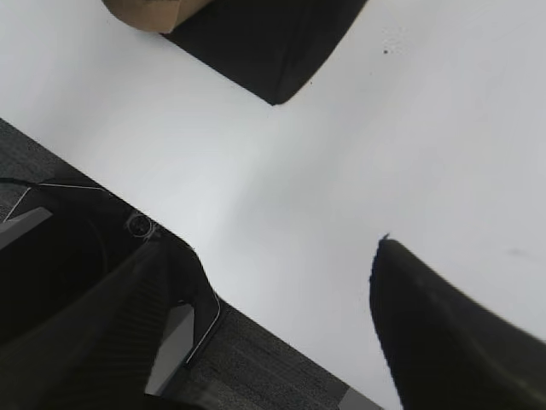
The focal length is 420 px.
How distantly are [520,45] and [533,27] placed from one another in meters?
0.02

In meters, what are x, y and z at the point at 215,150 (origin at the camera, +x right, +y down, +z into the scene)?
(-0.053, -0.035, 0.375)

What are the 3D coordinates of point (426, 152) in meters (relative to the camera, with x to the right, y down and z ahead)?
(0.135, -0.033, 0.376)

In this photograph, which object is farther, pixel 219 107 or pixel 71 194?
pixel 71 194

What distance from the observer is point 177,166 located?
0.37 meters

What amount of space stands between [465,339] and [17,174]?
1146 mm

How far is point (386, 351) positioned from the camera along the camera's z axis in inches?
4.38

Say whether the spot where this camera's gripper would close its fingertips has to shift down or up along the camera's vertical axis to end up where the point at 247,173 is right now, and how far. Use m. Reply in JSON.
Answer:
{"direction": "up", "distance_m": 0.040}

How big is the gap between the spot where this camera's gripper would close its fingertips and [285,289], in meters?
0.26

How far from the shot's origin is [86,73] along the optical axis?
374 millimetres

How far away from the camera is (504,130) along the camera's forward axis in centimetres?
37.6

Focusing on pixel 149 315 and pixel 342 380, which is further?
pixel 342 380

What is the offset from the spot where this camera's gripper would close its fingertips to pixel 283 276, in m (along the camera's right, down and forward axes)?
(0.009, 0.052, 0.254)

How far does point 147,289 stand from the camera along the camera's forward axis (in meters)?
0.10

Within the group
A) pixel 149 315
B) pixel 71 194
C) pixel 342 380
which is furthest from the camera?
pixel 71 194

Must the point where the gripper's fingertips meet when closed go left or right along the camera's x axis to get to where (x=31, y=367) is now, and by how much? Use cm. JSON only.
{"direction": "left", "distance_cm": 3.6}

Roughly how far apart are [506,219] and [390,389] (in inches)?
7.23

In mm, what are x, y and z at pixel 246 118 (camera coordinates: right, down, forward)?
(-26, -64, 375)

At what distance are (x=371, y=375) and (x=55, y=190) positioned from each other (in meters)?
0.81

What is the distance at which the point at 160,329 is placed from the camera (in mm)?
114

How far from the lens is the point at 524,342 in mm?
72

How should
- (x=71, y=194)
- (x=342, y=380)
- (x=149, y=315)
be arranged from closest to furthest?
(x=149, y=315), (x=342, y=380), (x=71, y=194)

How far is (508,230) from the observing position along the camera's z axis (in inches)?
14.81

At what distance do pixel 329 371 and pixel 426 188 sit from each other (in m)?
0.18

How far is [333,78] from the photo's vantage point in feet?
1.23

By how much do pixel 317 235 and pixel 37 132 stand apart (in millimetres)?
265
